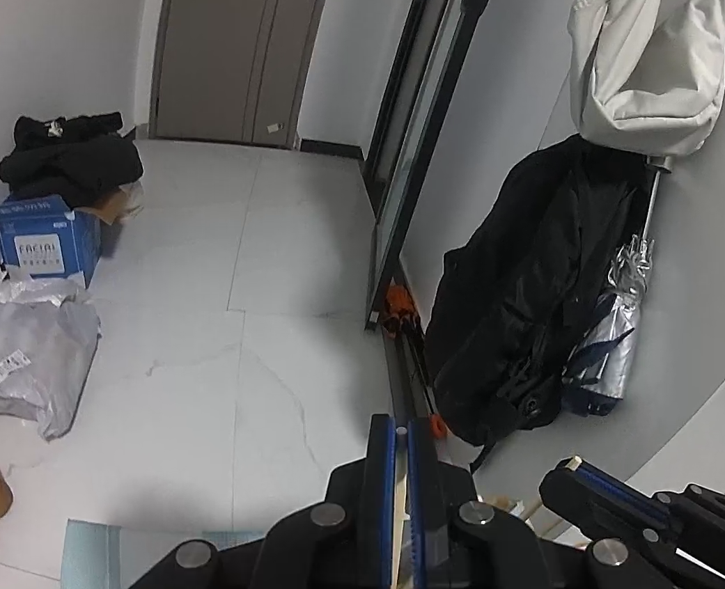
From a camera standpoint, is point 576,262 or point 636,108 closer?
point 636,108

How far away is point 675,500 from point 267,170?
207.0cm

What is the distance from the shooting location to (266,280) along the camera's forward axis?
1.293m

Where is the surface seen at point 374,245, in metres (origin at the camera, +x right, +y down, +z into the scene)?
(0.042, -0.179, 1.566)

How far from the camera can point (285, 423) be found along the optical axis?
899 mm

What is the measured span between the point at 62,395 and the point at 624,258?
97.2 centimetres

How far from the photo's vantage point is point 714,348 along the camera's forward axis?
334 millimetres

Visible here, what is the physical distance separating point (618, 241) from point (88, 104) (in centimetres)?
187.3

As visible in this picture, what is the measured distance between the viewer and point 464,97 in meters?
0.973

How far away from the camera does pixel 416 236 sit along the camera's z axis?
1.243 metres

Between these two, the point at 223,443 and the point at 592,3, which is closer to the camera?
the point at 592,3

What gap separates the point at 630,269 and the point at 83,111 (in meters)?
1.872

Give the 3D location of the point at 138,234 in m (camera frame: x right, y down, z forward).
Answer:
(-0.777, -0.216, 1.342)

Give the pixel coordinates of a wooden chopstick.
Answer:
(398, 540)

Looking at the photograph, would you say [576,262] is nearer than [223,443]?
Yes

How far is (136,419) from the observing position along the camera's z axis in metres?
0.807

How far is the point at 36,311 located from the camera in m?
0.801

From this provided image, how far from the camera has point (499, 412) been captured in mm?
516
